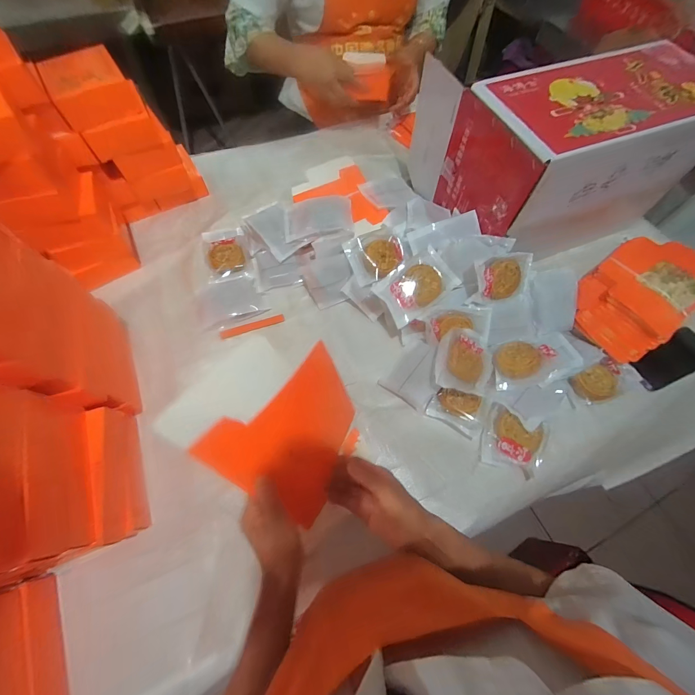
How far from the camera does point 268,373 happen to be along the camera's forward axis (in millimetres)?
527

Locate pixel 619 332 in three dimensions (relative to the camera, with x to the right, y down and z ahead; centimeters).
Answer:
(48.2, -2.7, 56.8)

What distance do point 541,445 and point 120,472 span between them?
624mm

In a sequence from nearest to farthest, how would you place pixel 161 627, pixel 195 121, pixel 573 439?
pixel 161 627 < pixel 573 439 < pixel 195 121

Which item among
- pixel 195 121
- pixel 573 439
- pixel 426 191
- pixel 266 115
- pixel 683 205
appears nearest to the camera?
pixel 573 439

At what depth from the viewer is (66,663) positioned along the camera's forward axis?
39.8cm

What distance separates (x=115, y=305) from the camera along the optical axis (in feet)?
1.98

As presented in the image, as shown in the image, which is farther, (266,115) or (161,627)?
(266,115)

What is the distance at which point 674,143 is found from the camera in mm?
493

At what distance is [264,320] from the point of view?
23.73 inches

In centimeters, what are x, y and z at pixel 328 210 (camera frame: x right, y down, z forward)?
(-4.0, -27.8, 65.1)

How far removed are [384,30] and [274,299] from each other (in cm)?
78.9

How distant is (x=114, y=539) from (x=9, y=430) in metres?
0.18

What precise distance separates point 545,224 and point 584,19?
1.18 m

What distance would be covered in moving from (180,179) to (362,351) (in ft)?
1.77

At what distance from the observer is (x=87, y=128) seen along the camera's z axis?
0.54m

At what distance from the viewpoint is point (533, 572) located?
0.36 metres

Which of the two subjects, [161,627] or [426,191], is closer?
[161,627]

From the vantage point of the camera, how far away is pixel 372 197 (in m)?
0.68

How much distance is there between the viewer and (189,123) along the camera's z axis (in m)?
1.58

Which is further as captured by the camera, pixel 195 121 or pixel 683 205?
pixel 195 121

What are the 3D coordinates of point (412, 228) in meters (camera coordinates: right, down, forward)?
(0.124, -0.226, 0.608)

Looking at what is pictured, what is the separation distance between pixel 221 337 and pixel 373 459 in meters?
0.34
